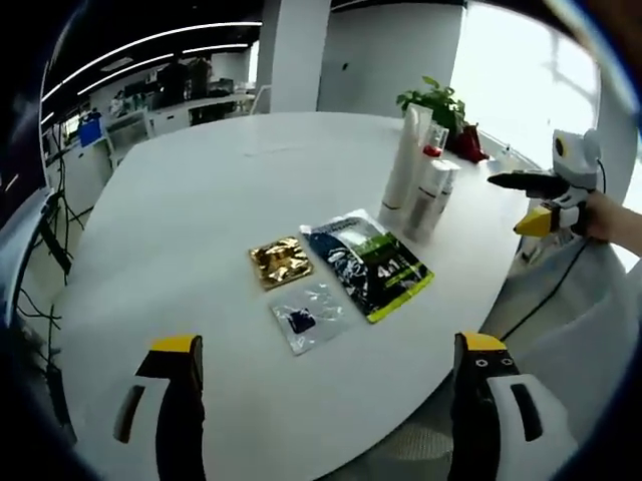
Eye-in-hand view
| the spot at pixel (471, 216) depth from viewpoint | 15.8 inches |
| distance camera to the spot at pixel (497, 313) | 8.6 inches |
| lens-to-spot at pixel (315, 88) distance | 98.2 inches |
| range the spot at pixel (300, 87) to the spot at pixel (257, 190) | 112.1 inches |
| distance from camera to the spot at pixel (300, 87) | 93.2 inches |
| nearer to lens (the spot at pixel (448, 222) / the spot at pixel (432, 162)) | the spot at pixel (432, 162) |
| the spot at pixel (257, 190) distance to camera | 14.3 inches |
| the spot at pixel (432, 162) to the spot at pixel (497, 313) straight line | 9.2 inches |
